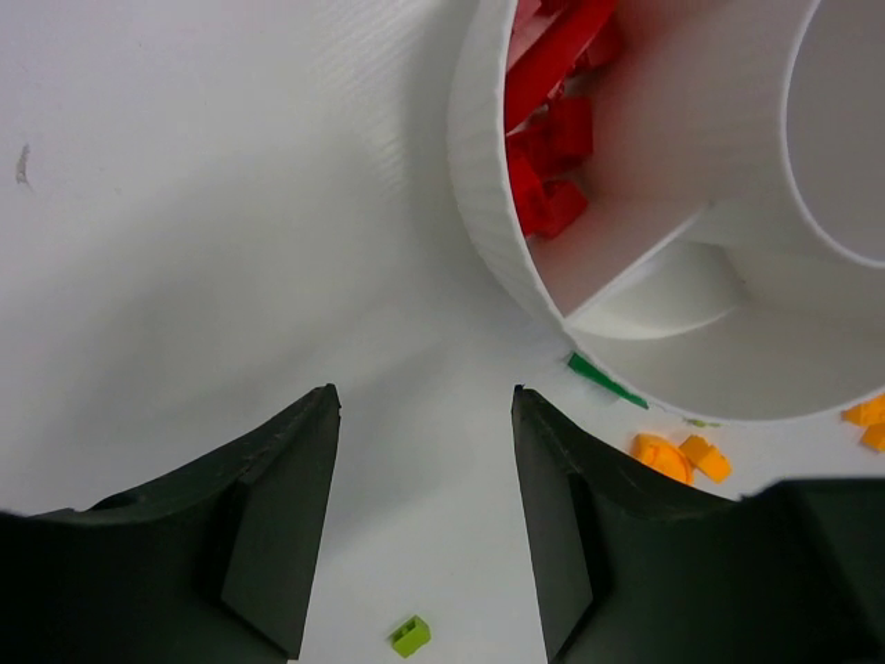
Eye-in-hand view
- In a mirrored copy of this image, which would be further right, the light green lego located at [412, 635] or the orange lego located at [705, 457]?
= the light green lego
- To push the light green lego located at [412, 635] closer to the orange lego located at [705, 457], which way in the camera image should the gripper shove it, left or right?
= right
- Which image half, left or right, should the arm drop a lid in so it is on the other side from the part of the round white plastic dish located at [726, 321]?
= left
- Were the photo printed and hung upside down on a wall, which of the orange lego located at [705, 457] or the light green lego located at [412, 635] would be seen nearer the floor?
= the orange lego
